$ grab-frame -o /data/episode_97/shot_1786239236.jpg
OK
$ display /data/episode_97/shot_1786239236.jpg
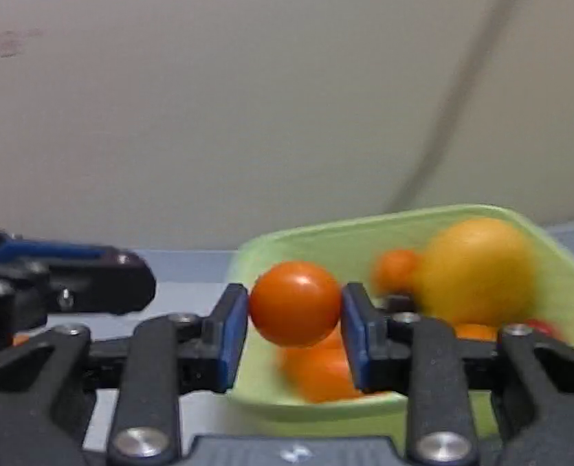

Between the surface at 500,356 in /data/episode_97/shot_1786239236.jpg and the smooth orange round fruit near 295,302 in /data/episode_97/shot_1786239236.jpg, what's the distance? 0.065 m.
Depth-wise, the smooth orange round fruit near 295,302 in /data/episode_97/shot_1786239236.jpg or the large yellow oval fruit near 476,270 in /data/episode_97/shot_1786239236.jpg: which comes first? The smooth orange round fruit.
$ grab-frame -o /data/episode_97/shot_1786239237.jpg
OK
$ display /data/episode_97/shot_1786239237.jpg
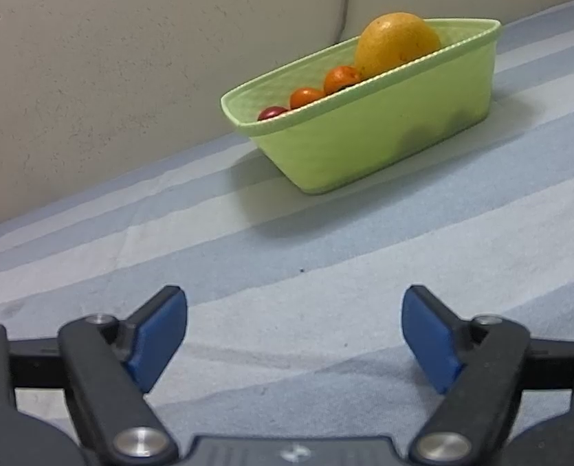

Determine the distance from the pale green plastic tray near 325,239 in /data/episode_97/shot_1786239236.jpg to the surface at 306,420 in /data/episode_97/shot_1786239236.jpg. 0.162 m.
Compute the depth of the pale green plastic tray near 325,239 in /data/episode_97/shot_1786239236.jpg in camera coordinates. 0.327 m.
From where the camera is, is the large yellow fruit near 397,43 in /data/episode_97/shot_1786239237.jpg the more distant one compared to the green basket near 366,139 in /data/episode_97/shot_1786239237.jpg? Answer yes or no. Yes.
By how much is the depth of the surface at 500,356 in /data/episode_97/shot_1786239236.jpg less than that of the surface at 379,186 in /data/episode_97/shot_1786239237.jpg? 0.181 m.
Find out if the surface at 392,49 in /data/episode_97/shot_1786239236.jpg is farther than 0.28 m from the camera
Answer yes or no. Yes.
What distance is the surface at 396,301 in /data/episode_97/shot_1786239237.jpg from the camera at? 0.188 m.
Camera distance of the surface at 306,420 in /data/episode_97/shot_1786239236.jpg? 0.180 m.
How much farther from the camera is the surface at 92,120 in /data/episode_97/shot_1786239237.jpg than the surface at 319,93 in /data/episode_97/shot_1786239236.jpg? 0.129 m.
